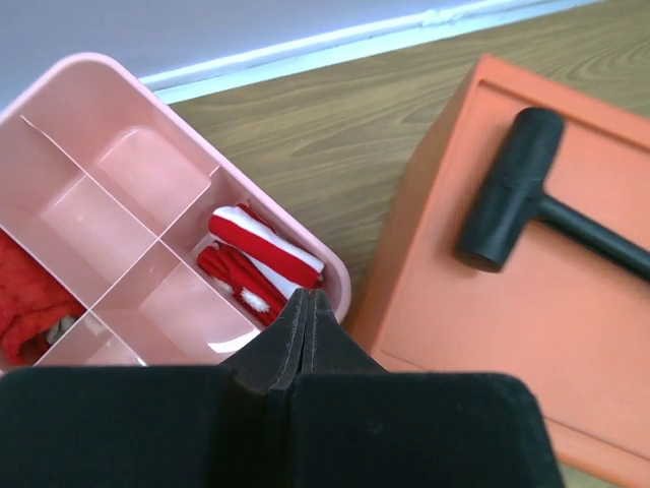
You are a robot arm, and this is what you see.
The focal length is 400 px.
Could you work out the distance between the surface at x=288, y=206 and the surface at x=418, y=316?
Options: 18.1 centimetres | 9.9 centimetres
18.1 centimetres
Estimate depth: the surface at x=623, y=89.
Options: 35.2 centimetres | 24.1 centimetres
35.2 centimetres
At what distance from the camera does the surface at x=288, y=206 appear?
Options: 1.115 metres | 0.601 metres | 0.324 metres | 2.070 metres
0.324 metres
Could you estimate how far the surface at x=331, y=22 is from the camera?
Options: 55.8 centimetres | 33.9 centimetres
33.9 centimetres
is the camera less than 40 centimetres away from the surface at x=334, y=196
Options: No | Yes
Yes
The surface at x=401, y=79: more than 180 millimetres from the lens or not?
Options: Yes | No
Yes
